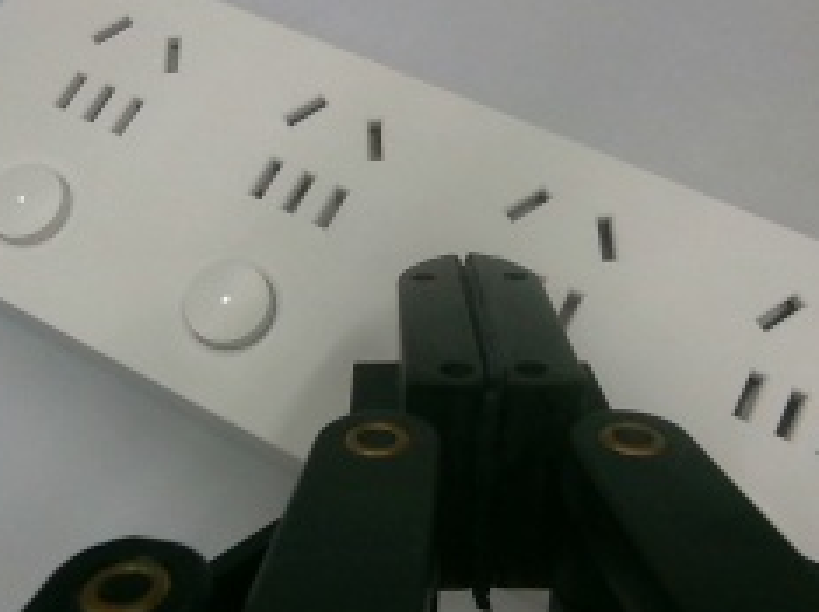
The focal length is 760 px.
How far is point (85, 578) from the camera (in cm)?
6.1
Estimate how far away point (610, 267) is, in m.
0.12
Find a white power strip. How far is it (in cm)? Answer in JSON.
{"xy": [180, 176], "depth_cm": 13.2}
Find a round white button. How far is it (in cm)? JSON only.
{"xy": [232, 295], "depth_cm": 12.3}
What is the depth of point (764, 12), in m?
0.17
